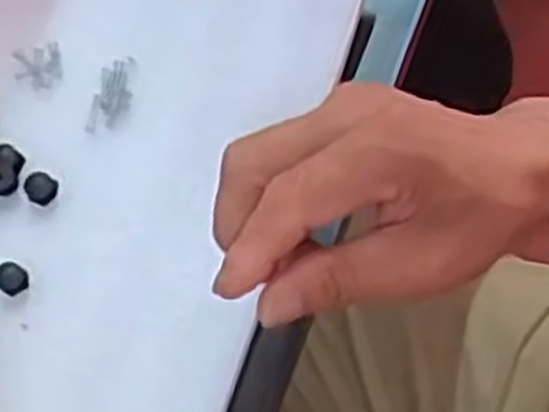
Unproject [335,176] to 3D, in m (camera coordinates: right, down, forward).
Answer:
(0.020, -0.010, 0.323)

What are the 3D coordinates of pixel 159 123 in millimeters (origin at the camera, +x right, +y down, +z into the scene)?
(-52, -38, 468)

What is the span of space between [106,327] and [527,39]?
109.3 cm

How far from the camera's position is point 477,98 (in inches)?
40.72

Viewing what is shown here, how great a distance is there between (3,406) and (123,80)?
158 millimetres

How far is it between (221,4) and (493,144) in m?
0.182

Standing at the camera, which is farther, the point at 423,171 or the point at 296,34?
the point at 296,34

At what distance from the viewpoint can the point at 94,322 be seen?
1.436 feet

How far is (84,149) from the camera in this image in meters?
0.470

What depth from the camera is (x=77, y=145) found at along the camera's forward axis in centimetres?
47.2

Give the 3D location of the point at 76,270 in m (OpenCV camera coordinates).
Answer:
(-0.087, 0.029, 0.449)

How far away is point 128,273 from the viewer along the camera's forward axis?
443 millimetres

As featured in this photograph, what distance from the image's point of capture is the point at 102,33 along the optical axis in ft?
1.603

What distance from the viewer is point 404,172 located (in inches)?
12.78

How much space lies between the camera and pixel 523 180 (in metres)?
0.359

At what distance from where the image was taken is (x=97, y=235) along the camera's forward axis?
45.3 centimetres

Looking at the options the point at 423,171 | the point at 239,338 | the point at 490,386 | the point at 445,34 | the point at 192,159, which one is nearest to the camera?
the point at 423,171

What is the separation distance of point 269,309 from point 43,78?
202 mm

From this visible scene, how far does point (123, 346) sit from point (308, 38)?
168 mm

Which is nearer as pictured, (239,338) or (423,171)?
(423,171)

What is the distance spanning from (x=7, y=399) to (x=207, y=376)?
0.285ft

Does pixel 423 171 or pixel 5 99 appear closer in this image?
pixel 423 171

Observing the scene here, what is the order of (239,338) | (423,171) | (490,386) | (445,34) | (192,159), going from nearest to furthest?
1. (423,171)
2. (239,338)
3. (192,159)
4. (490,386)
5. (445,34)
